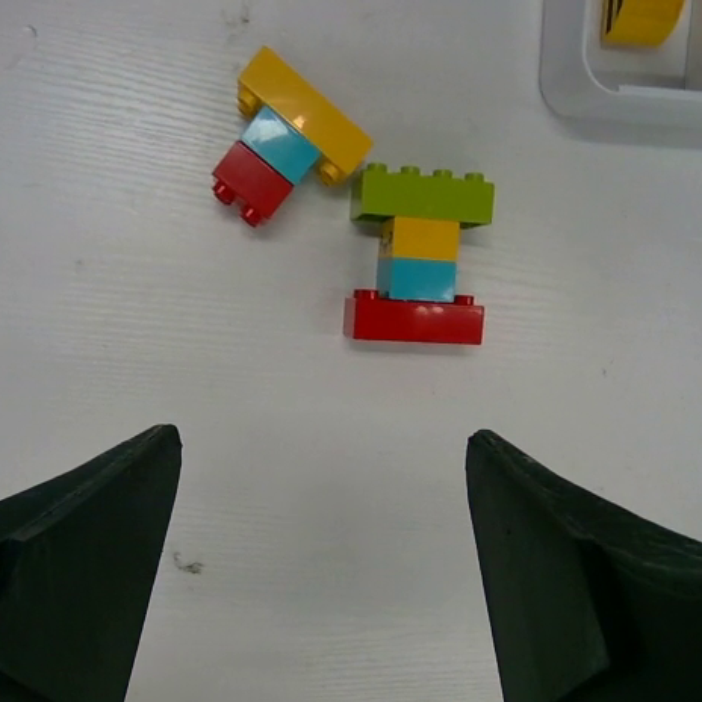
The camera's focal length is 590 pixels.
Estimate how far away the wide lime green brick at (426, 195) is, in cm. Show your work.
Physical size: about 6.6 cm
Endpoints: (353, 191), (494, 200)
Size in the image = sqrt((494 - 353)^2 + (200 - 191)^2) = 141 px
Depth = focal length * physical size / size in the image = 590 * 6.6 / 141 = 27.6 cm
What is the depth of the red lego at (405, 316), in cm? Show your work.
Physical size: about 6.6 cm
Endpoints: (346, 313), (483, 322)
Size in the image = sqrt((483 - 346)^2 + (322 - 313)^2) = 137 px
Depth = focal length * physical size / size in the image = 590 * 6.6 / 137 = 28.4 cm
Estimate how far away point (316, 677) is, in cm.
32.8
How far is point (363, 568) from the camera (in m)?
0.324
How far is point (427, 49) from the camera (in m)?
0.293
